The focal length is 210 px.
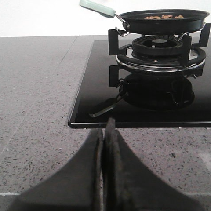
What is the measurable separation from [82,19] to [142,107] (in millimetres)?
491

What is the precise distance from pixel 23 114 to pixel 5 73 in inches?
6.67

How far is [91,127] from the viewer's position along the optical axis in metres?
0.247

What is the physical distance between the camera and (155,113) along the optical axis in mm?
263

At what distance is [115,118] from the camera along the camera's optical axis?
0.846 feet

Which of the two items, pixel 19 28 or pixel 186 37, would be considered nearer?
pixel 186 37

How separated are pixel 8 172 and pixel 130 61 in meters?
0.278

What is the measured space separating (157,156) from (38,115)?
0.504 feet

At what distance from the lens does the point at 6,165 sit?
20.3 centimetres

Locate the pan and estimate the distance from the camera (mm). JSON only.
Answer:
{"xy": [163, 20], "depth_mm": 338}

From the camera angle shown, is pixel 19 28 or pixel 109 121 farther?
pixel 19 28

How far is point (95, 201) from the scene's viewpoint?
0.209ft

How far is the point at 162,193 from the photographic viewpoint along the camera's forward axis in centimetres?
6.2

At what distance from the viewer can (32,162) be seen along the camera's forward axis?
204 mm

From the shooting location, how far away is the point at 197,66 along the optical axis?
386 millimetres

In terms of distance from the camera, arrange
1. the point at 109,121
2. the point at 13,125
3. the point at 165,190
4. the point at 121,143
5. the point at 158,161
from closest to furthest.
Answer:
the point at 165,190, the point at 121,143, the point at 109,121, the point at 158,161, the point at 13,125

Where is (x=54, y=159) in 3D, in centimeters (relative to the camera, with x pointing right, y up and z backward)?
(-4.8, -5.0, -20.6)

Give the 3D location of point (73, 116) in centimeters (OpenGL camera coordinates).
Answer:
(-3.9, -1.4, -26.4)
